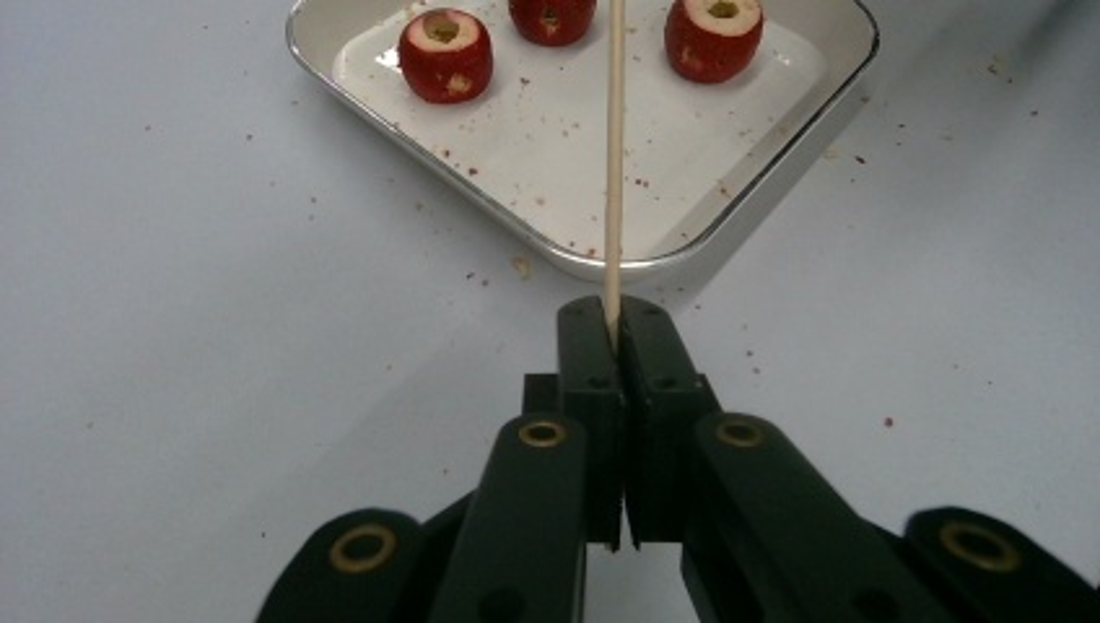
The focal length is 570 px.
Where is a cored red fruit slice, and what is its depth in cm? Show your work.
Location: (444, 45)
Edges: (400, 55), (491, 55)
Span in pixels = 491 - 400 = 91 px
Physical span ~ 2.7 cm
Distance = focal length * physical span / span in pixels = 570 * 2.7 / 91 = 16.9 cm
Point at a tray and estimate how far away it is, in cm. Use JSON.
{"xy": [727, 138], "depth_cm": 17.7}
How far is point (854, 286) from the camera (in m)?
0.16
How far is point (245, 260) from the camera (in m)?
0.15
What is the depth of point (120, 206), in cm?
16.0
